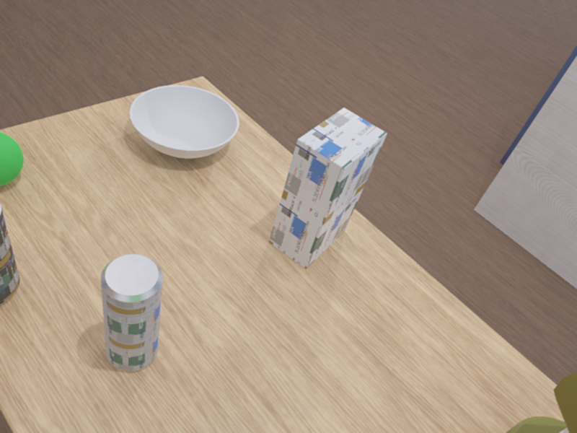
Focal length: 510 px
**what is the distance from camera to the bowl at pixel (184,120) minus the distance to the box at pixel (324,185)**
The bowl at pixel (184,120) is farther from the camera than the box at pixel (324,185) by 0.249 m.

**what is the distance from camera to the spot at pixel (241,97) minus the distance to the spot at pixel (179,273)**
The spot at pixel (241,97) is farther from the camera than the spot at pixel (179,273) by 1.545 m.

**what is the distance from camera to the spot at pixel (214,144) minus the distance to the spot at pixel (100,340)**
The spot at pixel (214,144) is farther from the camera than the spot at pixel (100,340) by 0.251 m.

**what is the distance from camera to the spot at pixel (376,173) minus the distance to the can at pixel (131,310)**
The spot at pixel (376,173) is farther from the camera than the can at pixel (131,310) by 1.561 m.

